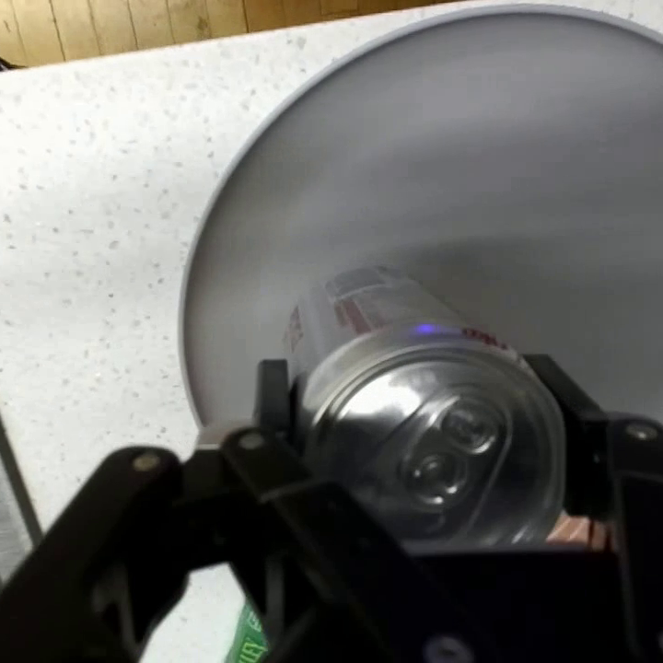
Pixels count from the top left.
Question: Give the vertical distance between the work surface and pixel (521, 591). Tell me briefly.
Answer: Its height is 21.3 cm.

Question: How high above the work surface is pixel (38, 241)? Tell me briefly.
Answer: It's 0.0 cm up.

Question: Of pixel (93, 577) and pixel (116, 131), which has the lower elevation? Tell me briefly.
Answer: It's pixel (116, 131).

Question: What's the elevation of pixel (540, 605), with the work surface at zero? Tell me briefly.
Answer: It's 21.6 cm up.

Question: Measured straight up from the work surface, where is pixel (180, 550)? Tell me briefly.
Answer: Its height is 18.6 cm.

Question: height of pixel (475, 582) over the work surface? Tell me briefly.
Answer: Its height is 21.1 cm.

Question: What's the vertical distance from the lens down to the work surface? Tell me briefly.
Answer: The camera is at 28.0 cm.

